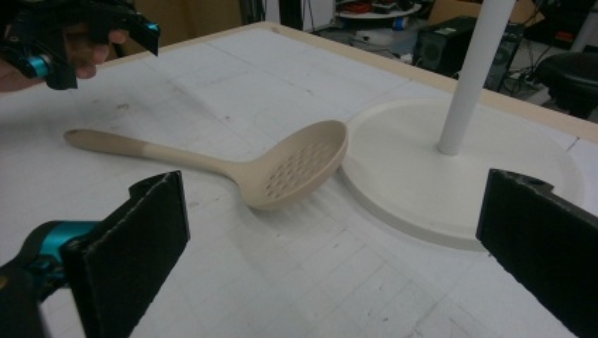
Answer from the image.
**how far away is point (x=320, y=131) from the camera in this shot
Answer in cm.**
Depth: 26.7 cm.

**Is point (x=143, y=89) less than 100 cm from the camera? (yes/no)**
yes

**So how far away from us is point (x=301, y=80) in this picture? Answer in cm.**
The depth is 44.6 cm.

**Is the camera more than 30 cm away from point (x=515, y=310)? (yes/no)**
no

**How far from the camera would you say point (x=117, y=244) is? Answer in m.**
Point (x=117, y=244) sits about 0.063 m away.

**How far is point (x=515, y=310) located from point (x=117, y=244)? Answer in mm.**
Looks like 215 mm.

